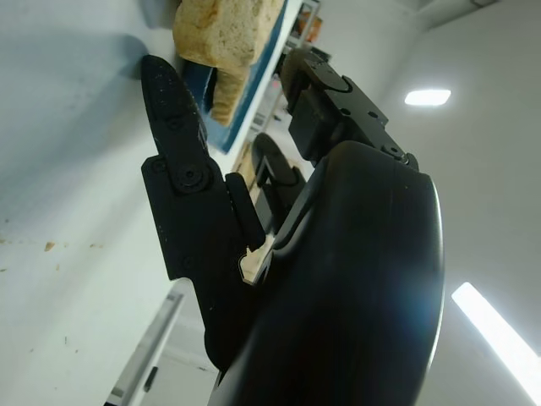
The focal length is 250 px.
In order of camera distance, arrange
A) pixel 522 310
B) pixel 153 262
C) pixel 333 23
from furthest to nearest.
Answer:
pixel 333 23 > pixel 522 310 > pixel 153 262

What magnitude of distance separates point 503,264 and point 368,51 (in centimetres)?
337.3

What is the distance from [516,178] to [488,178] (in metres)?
0.23

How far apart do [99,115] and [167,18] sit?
0.146ft

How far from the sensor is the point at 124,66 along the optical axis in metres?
0.08

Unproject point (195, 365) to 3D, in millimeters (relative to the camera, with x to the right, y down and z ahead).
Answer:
(-726, 1790, 2738)

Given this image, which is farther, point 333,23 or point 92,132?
point 333,23

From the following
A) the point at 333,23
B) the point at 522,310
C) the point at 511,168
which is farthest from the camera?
the point at 333,23

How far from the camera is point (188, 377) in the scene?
270.9 centimetres

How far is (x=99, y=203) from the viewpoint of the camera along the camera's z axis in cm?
10.5

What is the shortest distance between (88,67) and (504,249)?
9.661 ft

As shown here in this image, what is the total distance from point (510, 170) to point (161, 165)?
319.1 cm

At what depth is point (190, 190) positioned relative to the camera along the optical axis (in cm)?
7.3

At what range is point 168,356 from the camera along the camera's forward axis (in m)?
2.74

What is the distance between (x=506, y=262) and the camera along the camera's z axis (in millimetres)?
2053

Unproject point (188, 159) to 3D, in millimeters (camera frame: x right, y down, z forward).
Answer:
(-22, -12, 76)

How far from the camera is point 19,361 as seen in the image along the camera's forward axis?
99 millimetres

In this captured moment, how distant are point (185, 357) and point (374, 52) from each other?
16.048ft

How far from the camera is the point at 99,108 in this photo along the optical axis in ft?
0.26

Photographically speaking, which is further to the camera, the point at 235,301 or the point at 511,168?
the point at 511,168

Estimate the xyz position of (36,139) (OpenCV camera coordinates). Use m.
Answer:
(-0.057, -0.015, 0.063)

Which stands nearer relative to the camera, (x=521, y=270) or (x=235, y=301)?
(x=235, y=301)

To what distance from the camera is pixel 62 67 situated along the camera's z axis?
6.1 centimetres
